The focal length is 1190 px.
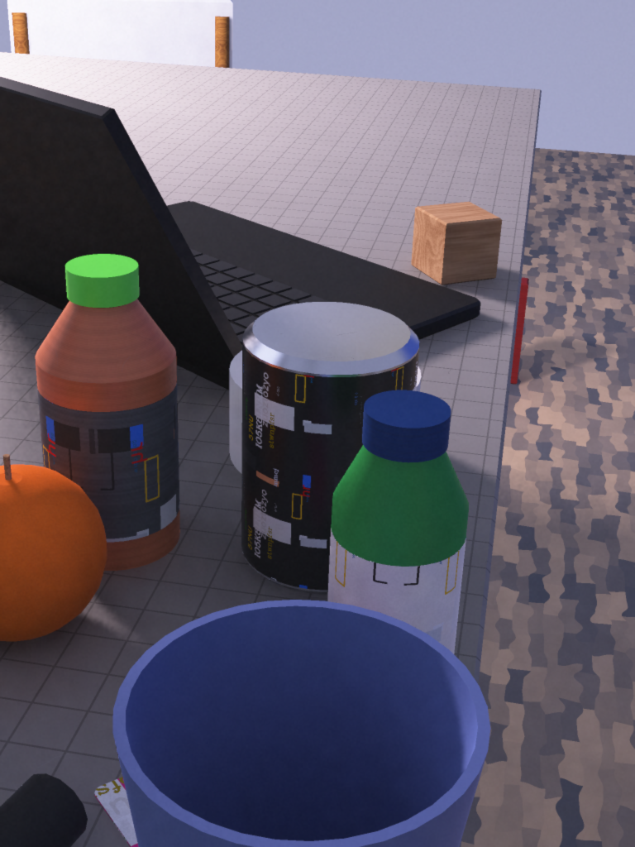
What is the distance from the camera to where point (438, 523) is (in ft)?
1.330

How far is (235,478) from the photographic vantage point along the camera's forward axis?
1.983 feet

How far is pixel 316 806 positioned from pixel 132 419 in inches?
8.05

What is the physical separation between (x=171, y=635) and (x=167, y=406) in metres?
0.211

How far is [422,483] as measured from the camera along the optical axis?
40.3cm

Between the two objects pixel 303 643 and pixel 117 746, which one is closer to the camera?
pixel 117 746

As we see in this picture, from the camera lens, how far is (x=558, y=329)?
310.3 centimetres

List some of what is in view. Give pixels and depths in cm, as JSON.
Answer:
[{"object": "bottle", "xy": [113, 409], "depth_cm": 49.1}, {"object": "can", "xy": [309, 425], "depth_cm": 47.5}]

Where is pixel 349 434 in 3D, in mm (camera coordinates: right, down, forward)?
(13, 4, 477)

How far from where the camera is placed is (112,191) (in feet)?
1.956

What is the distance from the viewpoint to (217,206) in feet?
3.403

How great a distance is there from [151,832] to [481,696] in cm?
8.5

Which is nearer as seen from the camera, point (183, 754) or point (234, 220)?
point (183, 754)

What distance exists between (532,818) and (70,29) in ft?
5.341

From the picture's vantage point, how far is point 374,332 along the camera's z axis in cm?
49.4

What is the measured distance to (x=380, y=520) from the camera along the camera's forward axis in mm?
404

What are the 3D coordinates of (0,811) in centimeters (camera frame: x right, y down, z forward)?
(-9.7, 11.9, 36.4)

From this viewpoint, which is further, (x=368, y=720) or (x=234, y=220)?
(x=234, y=220)
